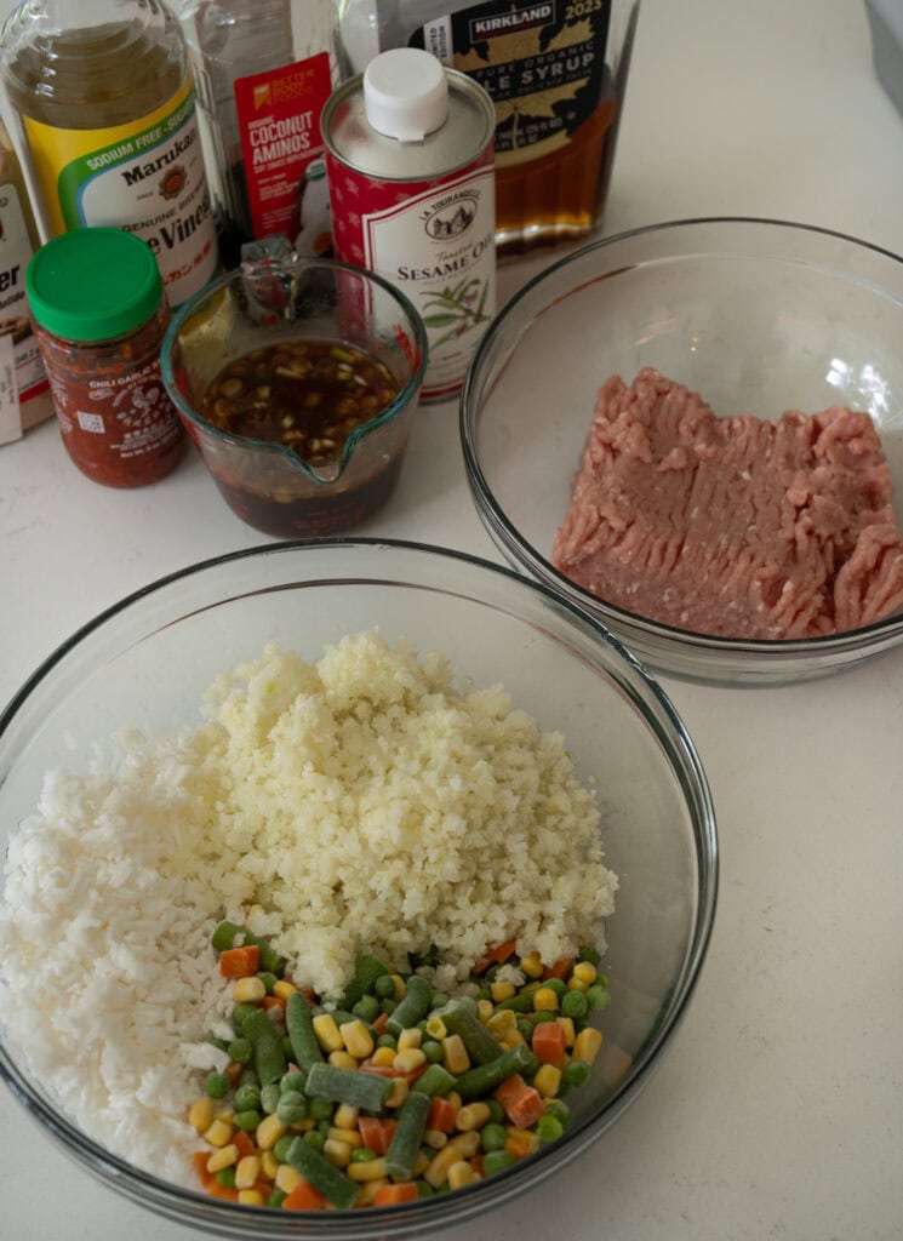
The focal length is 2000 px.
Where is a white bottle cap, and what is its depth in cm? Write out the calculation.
Position in the image: (406, 93)
Edges: (399, 47), (413, 142)
Size in pixels = √((413 − 399)² + (142 − 47)²) = 96 px
Real size ≈ 4.1 cm
Depth = focal length × real size / size in pixels = 2000 × 4.1 / 96 = 85.4 cm
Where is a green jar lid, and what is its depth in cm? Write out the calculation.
Position in the image: (93, 285)
Edges: (27, 291), (159, 276)
Size in pixels = √((159 − 27)² + (291 − 276)²) = 133 px
Real size ≈ 5.7 cm
Depth = focal length × real size / size in pixels = 2000 × 5.7 / 133 = 85.7 cm
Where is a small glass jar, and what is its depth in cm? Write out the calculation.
Position in the image: (106, 353)
Edges: (81, 228), (133, 484)
Size in pixels = √((133 − 81)² + (484 − 228)²) = 261 px
Real size ≈ 11.3 cm
Depth = focal length × real size / size in pixels = 2000 × 11.3 / 261 = 86.6 cm
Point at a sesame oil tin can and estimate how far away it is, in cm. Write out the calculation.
Position in the image: (419, 198)
Edges: (387, 51), (459, 389)
Size in pixels = √((459 − 387)² + (389 − 51)²) = 346 px
Real size ≈ 15.1 cm
Depth = focal length × real size / size in pixels = 2000 × 15.1 / 346 = 87.3 cm
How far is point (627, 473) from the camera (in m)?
0.899
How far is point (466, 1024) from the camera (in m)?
0.736
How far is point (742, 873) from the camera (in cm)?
82.8
